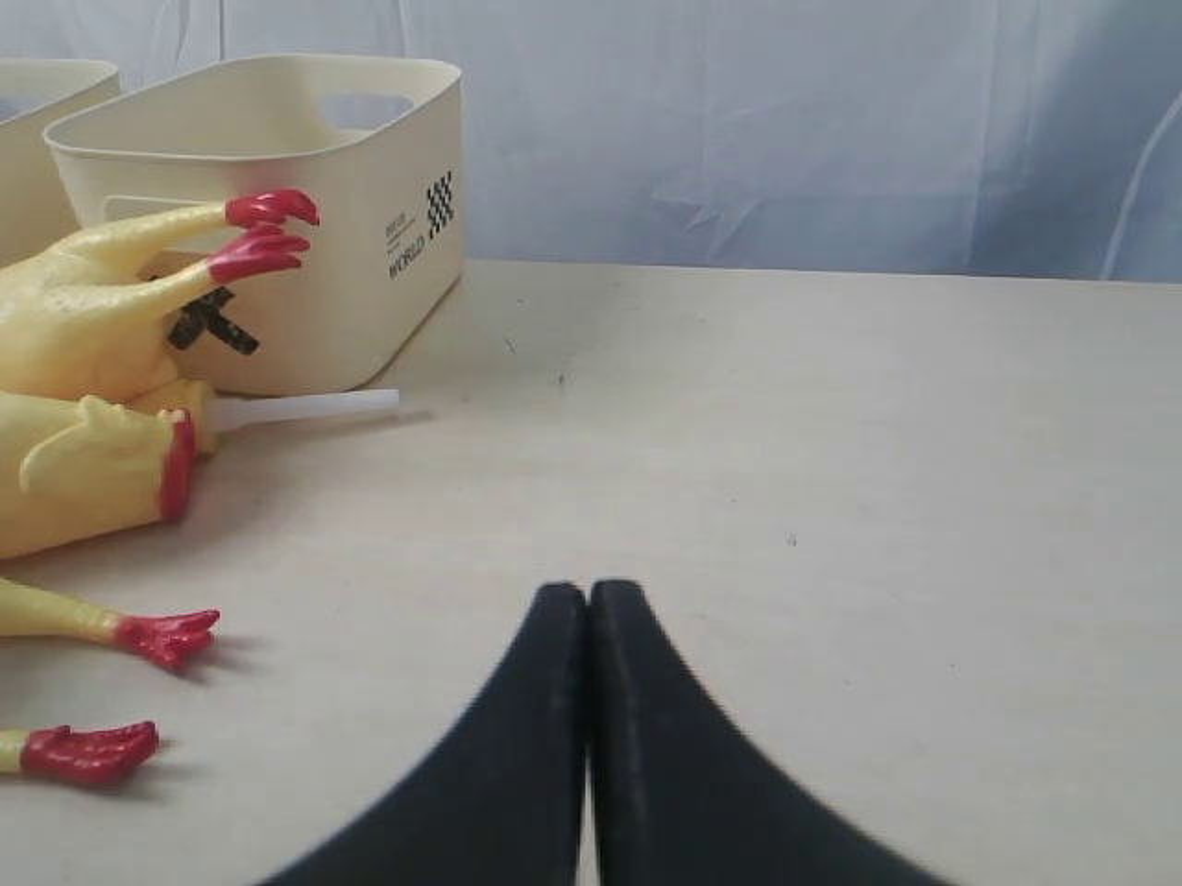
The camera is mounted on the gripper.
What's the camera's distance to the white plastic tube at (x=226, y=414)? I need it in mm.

476

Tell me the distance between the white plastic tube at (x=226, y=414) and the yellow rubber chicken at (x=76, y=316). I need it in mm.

89

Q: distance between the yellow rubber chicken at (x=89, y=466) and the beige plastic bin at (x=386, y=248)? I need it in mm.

199

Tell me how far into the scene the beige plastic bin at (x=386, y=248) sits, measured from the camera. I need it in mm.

518

